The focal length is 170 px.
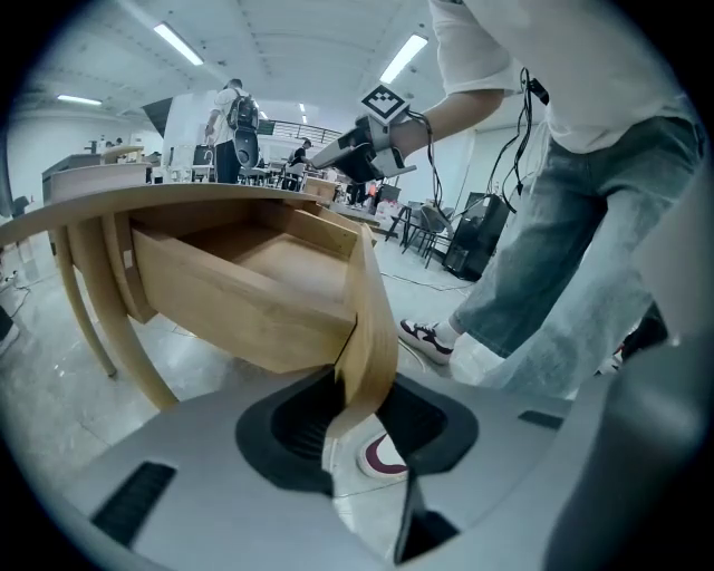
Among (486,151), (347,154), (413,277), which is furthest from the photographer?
(486,151)

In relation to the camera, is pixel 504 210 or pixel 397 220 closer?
pixel 504 210

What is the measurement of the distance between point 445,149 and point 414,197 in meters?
1.33

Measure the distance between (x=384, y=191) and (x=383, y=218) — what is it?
3.434ft

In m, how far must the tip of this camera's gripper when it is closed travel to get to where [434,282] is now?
1.57

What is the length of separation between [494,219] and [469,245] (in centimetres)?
45.8

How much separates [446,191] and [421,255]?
1.64m

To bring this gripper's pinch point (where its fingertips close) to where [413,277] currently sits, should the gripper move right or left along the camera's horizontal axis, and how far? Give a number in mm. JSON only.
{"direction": "right", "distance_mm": 509}

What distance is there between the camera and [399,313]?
0.89 metres

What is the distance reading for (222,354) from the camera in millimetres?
408

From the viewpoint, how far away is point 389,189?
3.89 metres

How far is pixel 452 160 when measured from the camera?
8.522 feet

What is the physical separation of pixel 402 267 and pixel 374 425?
4.724 feet

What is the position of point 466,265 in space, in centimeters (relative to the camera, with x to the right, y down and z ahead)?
(138.8, -21.3, 187.8)

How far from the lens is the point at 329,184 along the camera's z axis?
3002mm

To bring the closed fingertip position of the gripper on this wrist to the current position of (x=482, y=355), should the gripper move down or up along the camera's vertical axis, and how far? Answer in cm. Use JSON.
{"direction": "down", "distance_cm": 32.3}

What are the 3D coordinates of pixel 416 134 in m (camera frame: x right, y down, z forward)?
(0.106, -0.259, 0.226)

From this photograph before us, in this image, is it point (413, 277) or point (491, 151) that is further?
point (491, 151)

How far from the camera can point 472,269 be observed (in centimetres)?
192.5

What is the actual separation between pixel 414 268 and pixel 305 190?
264.2 cm

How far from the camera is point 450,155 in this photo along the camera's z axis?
264.1cm

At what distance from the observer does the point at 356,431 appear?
35.6 cm

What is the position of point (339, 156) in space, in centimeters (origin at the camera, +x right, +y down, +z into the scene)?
(-2.8, -22.4, 25.7)

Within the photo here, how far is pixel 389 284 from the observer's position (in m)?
1.19

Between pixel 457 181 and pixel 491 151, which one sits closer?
pixel 491 151

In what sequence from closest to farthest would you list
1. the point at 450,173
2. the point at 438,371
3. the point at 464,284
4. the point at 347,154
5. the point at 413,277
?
the point at 347,154
the point at 438,371
the point at 413,277
the point at 464,284
the point at 450,173

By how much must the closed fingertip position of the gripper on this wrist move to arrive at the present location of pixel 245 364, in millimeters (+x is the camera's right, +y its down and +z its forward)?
(-327, 183, 301)
